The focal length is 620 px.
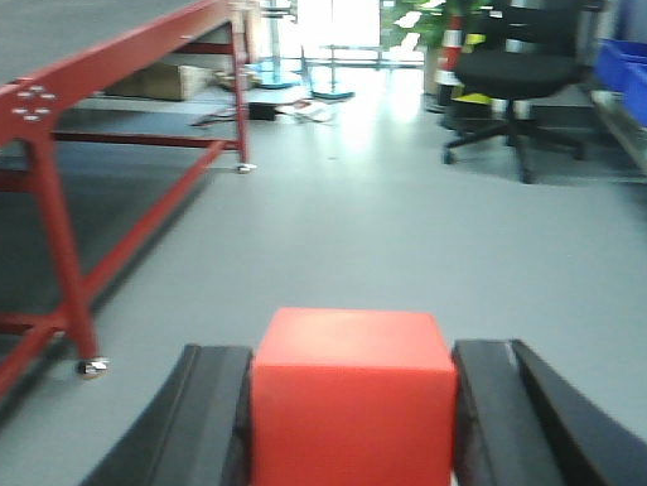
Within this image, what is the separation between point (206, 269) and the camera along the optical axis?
6.949ft

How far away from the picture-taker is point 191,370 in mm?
101

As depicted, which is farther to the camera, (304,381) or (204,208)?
(204,208)

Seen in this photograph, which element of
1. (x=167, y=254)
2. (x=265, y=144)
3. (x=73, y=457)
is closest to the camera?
(x=73, y=457)

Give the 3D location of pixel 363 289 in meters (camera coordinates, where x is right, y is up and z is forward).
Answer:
(0.129, -0.148, 1.991)

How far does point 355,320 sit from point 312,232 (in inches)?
88.04

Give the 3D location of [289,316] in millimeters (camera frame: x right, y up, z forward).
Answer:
(-6, -13, 112)

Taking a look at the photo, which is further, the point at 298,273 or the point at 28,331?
the point at 298,273

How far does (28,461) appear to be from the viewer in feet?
4.611

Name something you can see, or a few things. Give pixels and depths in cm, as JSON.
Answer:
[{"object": "grey floor", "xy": [358, 235], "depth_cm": 231.8}, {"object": "magnetic block", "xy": [351, 391], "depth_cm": 9.6}, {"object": "tabletop", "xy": [18, 22], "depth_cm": 161.2}]

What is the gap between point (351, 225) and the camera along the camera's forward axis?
2389 millimetres

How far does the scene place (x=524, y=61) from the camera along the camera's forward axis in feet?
9.225

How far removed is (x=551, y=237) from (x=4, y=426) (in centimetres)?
177.8

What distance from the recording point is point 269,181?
2793mm

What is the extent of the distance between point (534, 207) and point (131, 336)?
61.90 inches

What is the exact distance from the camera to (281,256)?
2190 millimetres

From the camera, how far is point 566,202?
8.084 ft

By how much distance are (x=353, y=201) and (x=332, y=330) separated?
248.5 centimetres
